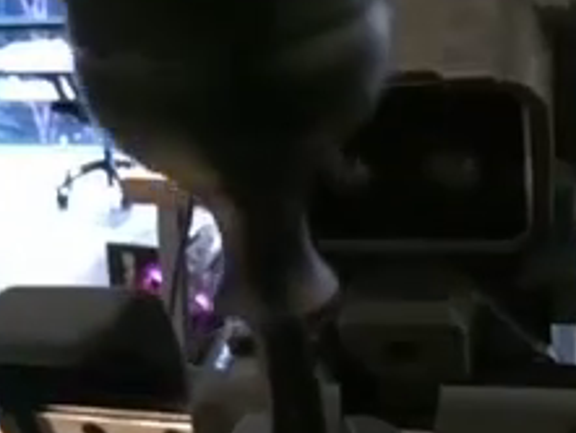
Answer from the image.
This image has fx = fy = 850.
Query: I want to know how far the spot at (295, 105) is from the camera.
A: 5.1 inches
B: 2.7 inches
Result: B
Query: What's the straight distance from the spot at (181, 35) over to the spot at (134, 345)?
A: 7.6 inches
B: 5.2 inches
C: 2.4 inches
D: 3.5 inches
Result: B
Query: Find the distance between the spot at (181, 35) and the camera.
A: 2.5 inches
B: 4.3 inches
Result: A
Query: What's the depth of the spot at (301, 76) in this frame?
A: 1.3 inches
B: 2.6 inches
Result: B
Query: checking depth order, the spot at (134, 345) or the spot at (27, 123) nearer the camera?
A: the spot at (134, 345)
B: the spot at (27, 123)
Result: A
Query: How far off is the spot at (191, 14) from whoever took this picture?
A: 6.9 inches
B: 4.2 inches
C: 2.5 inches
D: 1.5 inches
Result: C
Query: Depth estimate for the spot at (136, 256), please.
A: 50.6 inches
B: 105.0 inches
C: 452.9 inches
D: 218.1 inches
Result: B
